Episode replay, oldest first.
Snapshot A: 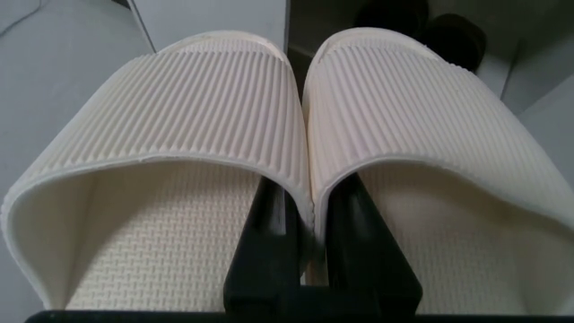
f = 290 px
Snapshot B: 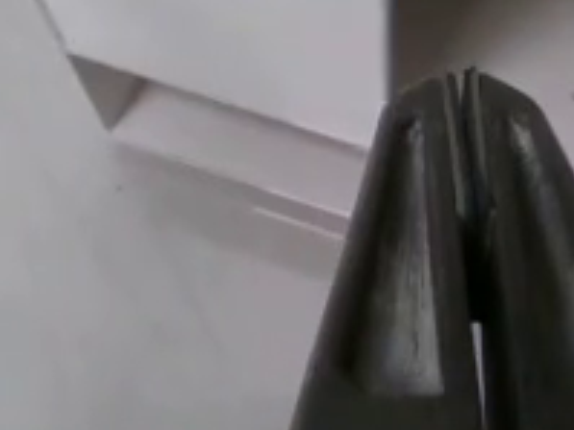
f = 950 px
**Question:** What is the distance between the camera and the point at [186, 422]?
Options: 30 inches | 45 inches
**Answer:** 30 inches

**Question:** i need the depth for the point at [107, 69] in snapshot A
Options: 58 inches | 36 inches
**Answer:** 36 inches

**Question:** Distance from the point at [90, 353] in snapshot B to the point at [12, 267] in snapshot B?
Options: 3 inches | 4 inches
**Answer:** 4 inches

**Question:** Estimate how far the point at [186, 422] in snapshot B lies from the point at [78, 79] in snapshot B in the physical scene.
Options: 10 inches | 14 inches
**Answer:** 14 inches

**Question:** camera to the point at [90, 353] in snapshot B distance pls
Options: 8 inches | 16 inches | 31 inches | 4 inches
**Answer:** 31 inches

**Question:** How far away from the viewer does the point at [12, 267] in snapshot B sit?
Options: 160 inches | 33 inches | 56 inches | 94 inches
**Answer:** 33 inches

